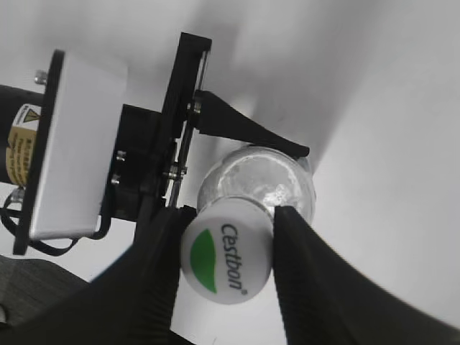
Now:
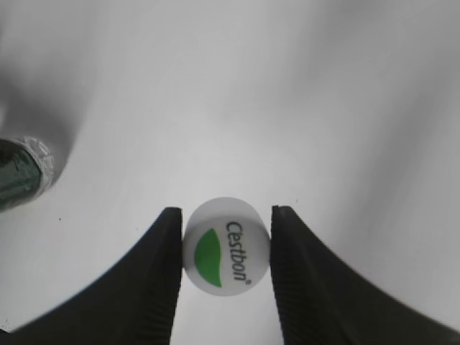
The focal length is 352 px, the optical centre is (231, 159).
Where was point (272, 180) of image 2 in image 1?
out of view
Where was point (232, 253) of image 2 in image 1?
moved
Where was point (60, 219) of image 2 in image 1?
hidden
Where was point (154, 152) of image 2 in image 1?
[407, 187]
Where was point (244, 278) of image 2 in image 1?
moved
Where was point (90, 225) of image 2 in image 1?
hidden
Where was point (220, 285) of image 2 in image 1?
moved
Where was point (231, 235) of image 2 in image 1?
moved
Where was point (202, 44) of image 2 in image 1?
out of view
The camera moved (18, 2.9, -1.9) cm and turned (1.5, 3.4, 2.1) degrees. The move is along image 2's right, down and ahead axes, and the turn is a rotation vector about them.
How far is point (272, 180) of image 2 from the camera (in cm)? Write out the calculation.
Match in image 1: out of view, so can't triangulate
Depth by eye ≈ 27.9 cm
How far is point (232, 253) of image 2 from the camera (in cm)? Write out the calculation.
Match in image 1: it moved, so can't triangulate
Depth by eye ≈ 11.7 cm
